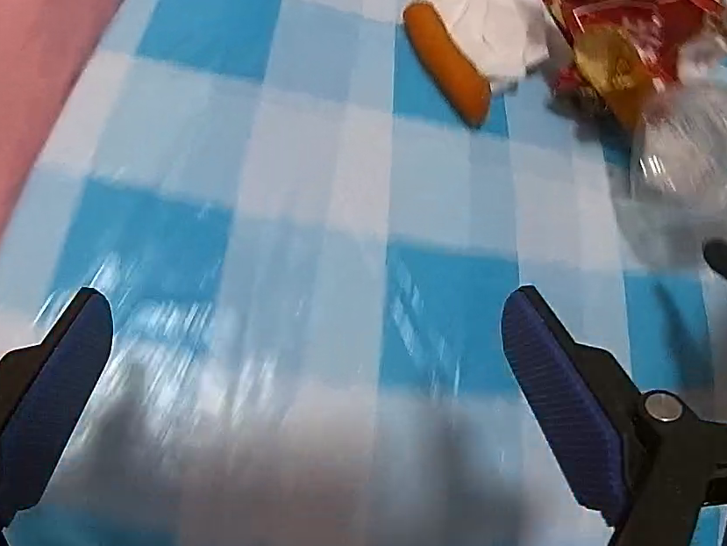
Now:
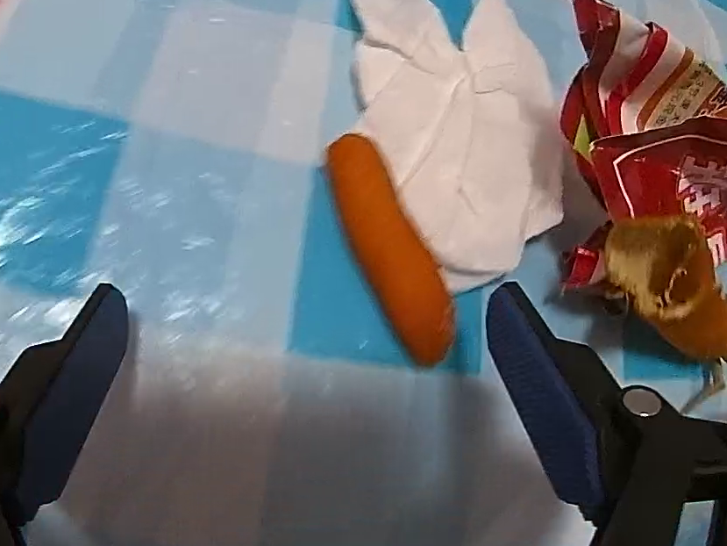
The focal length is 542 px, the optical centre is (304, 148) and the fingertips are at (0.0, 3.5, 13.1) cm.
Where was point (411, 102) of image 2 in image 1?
out of view
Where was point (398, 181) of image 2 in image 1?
[447, 27]
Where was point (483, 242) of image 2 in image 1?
[501, 64]
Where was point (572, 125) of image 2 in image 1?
[549, 1]
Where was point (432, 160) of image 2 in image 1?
[465, 20]
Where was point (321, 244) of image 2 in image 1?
[404, 66]
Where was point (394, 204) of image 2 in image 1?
[447, 36]
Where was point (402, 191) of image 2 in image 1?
[450, 32]
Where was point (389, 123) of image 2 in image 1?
out of view
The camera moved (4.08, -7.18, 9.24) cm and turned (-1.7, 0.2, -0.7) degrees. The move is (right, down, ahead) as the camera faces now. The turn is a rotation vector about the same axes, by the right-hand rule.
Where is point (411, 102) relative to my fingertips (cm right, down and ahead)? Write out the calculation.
Same point in image 1: out of view, so can't triangulate
Depth ≈ 16.3 cm
Right of the camera = (x - centre x) * depth / focal length = (411 - 304) * 16.3 / 542 = 3.2 cm
Down from the camera = (y - centre y) * depth / focal length = (102 - 148) * 16.3 / 542 = -1.4 cm
From the fingertips = (right, down, depth) - fingertips = (3.2, -1.4, 16.3) - (0.0, 3.5, 13.1) = (3.2, -4.9, 3.2) cm
If I closed now, would that point be between the fingertips? no
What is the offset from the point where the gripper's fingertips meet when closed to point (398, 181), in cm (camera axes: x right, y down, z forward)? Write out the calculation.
Same point in image 1: (447, 27)
Lens distortion: small
Corrected for the turn = (447, 27) rotated by (1.7, -0.2, 0.7) degrees = (448, 12)
Shift in y = 12 - 181 = -169 px
Pixels from centre = 12 - 148 = -136 px
Depth = (focal length * move down - pixels from centre * move ahead) / shift = (542 * (-7.18) - (-136) * 9.24) / (-169) = (-3891.56 - (-1256.64)) / (-169) = -2634.92 / (-169) = 15.6 cm
Right of the camera = (x - centre x) * depth / focal length = (398 - 304) * 15.6 / 542 = 2.7 cm
Down from the camera = (y - centre y) * depth / focal length = (181 - 148) * 15.6 / 542 = 0.9 cm
From the fingertips = (right, down, depth) - fingertips = (2.7, 0.9, 15.6) - (0.0, 3.5, 13.1) = (2.7, -2.6, 2.5) cm
If I closed now, would that point be between the fingertips? no
